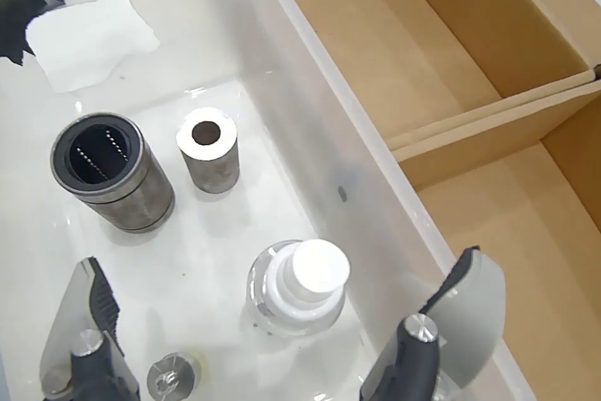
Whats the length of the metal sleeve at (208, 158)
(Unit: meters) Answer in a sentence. In the real world, the longest dimension of the metal sleeve at (208, 158) is about 0.060 meters.
